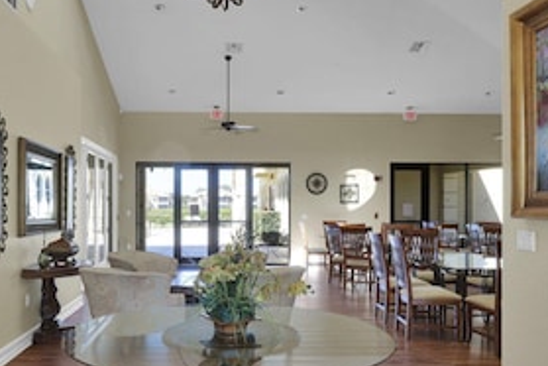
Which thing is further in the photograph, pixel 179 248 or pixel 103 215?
pixel 179 248

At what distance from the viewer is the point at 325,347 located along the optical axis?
232 cm

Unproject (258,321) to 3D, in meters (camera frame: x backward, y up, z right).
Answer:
(-2.71, -0.69, -0.09)

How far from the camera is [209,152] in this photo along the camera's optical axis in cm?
1096

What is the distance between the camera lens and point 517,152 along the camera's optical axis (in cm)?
326

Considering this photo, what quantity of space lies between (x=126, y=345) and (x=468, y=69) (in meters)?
8.78

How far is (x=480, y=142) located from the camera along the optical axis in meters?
11.7

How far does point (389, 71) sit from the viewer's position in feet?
31.6

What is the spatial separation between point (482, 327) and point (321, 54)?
496 cm

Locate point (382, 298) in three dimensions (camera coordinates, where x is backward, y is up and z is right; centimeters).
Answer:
(-645, -134, 120)

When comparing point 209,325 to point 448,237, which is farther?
point 448,237

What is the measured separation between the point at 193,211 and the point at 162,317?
27.1 feet

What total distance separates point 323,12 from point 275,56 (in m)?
1.37

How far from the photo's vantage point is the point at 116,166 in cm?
1014

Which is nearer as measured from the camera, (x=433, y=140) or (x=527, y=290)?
(x=527, y=290)

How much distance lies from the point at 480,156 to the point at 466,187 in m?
0.69

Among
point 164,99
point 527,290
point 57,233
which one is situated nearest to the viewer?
point 527,290

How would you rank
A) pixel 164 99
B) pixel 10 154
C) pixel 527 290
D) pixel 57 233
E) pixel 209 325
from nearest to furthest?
pixel 209 325 → pixel 527 290 → pixel 10 154 → pixel 57 233 → pixel 164 99

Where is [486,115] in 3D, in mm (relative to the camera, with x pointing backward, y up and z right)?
(-11764, 1358, 4233)

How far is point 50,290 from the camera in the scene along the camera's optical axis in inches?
192

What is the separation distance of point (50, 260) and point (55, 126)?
1.68m

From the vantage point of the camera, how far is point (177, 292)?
4.92 meters

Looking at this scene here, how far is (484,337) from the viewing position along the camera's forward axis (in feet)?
18.0
